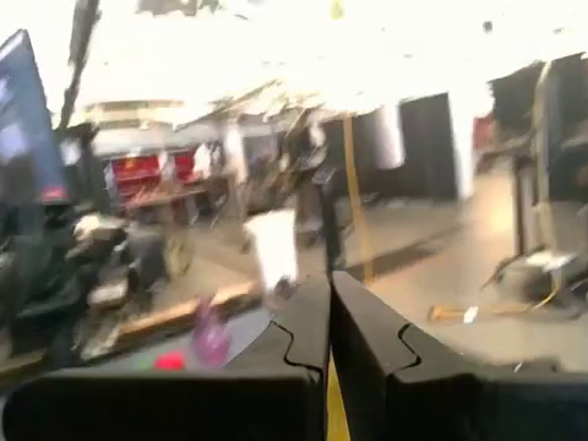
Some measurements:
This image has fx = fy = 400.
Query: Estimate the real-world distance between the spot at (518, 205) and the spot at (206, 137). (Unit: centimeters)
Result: Just about 349.0 cm.
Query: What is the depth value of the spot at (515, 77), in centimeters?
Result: 266.3 cm, roughly.
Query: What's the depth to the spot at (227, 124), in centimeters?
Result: It's roughly 487.7 cm from the lens.
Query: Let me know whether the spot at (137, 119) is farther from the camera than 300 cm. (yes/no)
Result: Yes
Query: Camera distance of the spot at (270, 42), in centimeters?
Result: Around 421.3 cm.
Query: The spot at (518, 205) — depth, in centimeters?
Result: 321.4 cm.
